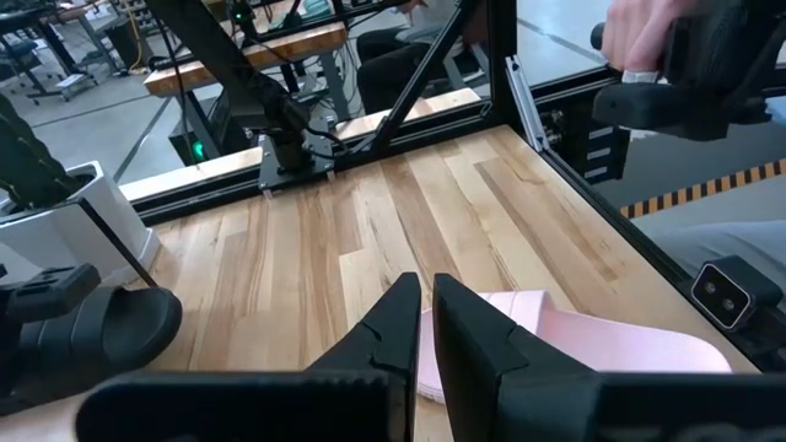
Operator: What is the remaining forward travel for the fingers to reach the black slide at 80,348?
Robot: About 19.5 cm
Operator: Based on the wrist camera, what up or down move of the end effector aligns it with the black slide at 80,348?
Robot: 16.8 cm down
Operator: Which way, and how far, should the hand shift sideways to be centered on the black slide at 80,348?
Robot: 29.2 cm to the left
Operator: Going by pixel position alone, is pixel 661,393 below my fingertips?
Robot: Yes
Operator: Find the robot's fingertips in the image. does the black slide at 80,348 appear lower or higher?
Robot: Lower
